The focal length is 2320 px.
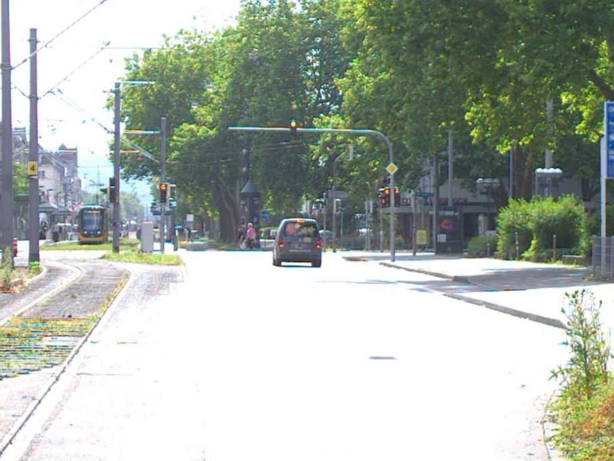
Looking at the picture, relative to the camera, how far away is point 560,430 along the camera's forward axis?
1759 centimetres

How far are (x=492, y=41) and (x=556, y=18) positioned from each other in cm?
217

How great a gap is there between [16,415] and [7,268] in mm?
32558

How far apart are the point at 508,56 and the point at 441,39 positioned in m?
2.17

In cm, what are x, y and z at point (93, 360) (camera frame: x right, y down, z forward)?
(-237, 143, 2571)

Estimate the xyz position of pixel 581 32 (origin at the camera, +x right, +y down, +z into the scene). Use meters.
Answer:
(8.13, -5.83, 69.00)

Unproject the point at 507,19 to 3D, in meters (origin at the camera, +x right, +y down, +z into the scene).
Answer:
(6.16, -6.43, 71.55)

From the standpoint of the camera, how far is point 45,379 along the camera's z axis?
2197 cm

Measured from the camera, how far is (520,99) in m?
75.2

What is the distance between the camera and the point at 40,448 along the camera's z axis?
15.6 meters

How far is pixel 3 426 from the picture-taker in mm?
17314

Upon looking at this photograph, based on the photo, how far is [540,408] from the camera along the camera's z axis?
2009 cm

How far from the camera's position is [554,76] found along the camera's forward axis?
223ft

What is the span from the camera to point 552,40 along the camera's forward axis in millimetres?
68396

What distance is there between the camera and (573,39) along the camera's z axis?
68.5 m
